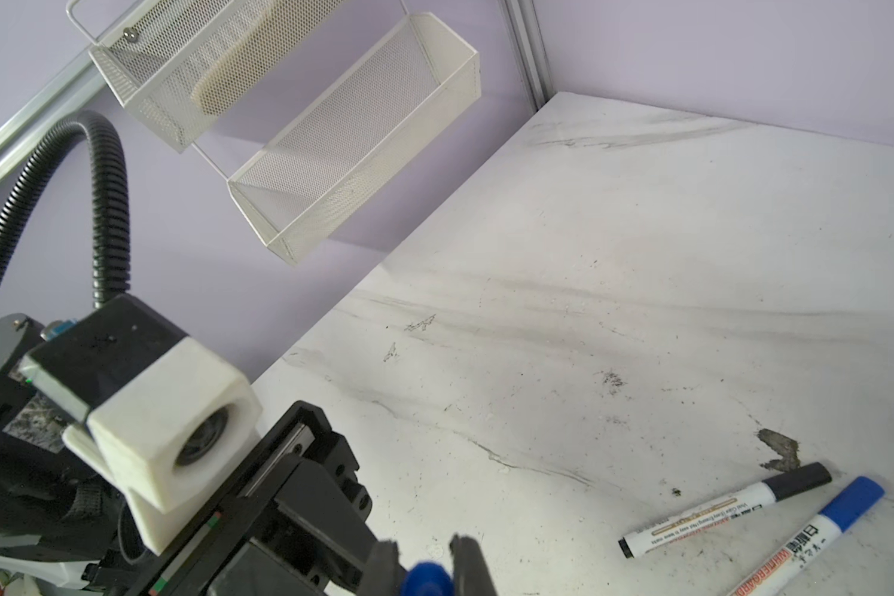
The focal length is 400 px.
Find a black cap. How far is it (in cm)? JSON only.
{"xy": [805, 478], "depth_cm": 26.3}
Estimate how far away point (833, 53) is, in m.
0.35
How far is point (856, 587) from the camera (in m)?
0.24
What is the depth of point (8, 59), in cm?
40.9
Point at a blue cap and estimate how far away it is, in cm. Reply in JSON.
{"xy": [861, 493], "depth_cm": 24.6}
